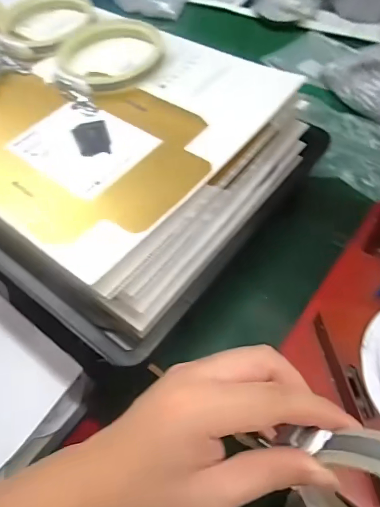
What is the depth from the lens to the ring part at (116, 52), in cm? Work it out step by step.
Edge pixels: (55, 63), (164, 45)
True size parallel to the image plane ≈ 12.8 cm
Size in pixels = √((164 − 55)² + (63 − 45)²) = 110 px
Focal length ≈ 400 px
Depth = focal length × true size ÷ size in pixels = 400 × 12.8 ÷ 110 = 46.5 cm
